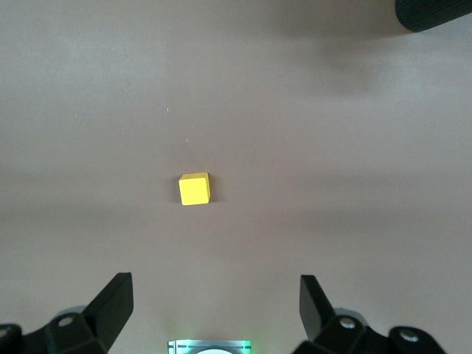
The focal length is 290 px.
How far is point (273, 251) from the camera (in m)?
0.613
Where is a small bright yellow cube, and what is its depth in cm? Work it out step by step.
Location: (194, 184)
Endpoints: (180, 190), (209, 187)
Span in pixels = √((209 − 180)² + (190 − 187)²) = 29 px
True span ≈ 5.3 cm
Distance = focal length × true span ÷ span in pixels = 290 × 5.3 ÷ 29 = 53.0 cm
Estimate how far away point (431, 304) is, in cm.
65.2
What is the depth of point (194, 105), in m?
0.534
